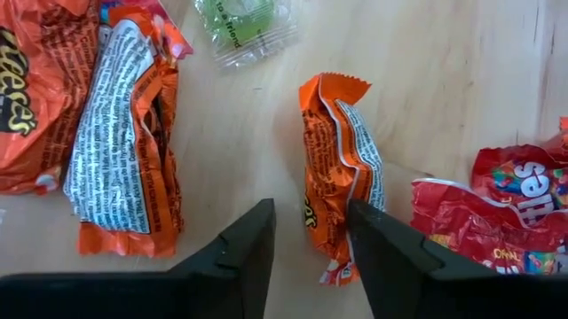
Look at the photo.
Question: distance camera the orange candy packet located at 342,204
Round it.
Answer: 4 inches.

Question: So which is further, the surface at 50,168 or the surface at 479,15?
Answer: The surface at 479,15.

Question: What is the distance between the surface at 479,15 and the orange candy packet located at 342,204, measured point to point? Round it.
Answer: 5 inches.

